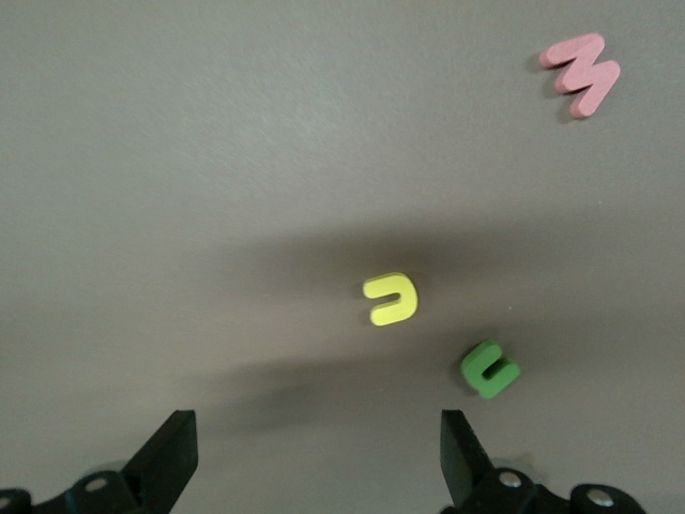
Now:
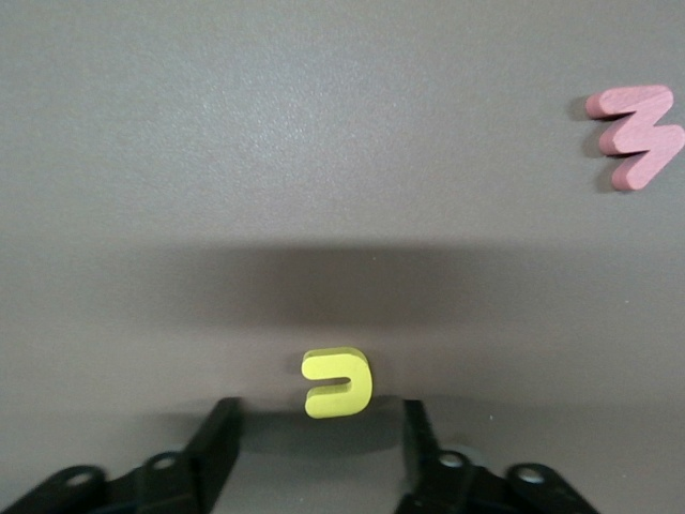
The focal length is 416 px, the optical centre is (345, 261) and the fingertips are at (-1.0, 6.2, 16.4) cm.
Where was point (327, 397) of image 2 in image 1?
[386, 309]
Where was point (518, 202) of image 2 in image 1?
[501, 143]
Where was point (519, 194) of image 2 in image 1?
[500, 137]
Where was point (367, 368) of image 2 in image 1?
[411, 284]
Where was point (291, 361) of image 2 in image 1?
[355, 289]
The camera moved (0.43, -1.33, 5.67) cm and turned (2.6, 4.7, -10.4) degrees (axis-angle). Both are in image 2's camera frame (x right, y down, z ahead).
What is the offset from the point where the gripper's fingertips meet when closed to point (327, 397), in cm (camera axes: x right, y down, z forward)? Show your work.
Match in image 1: (386, 309)
Lens distortion: small
Without the rotation = (386, 309) rotated by (-2.6, -4.7, 10.4) degrees = (341, 331)
Disparity in y = 331 - 397 = -66 px
Pixels from centre = 331 - 261 = 70 px
Depth = (focal length * move down - pixels from centre * move ahead) / disparity = (416 * (-1.33) - 70 * 5.67) / (-66) = (-553.28 - 396.9) / (-66) = -950.18 / (-66) = 14.4 cm
Right of the camera = (x - centre x) * depth / focal length = (327 - 345) * 14.4 / 416 = -0.6 cm
Down from the camera = (y - centre y) * depth / focal length = (397 - 261) * 14.4 / 416 = 4.7 cm
From the fingertips = (right, down, depth) - fingertips = (-0.6, 4.7, 14.4) - (-1.0, 6.2, 16.4) = (0.4, -1.5, -2.0) cm
Between the fingers? maybe
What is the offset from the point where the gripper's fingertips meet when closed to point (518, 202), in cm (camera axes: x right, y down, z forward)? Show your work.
Match in image 1: (501, 143)
Lens distortion: small
Without the rotation = (501, 143) rotated by (-2.6, -4.7, 10.4) degrees = (478, 192)
Disparity in x = 478 - 518 = -40 px
Pixels from centre = 478 - 345 = 133 px
Depth = (focal length * move right - pixels from centre * move ahead) / disparity = (416 * 0.43 - 133 * 5.67) / (-40) = (178.88 - 754.11) / (-40) = -575.23 / (-40) = 14.4 cm
Right of the camera = (x - centre x) * depth / focal length = (518 - 345) * 14.4 / 416 = 6.0 cm
Down from the camera = (y - centre y) * depth / focal length = (202 - 261) * 14.4 / 416 = -2.0 cm
From the fingertips = (right, down, depth) - fingertips = (6.0, -2.0, 14.4) - (-1.0, 6.2, 16.4) = (7.0, -8.2, -2.0) cm
Between the fingers? no
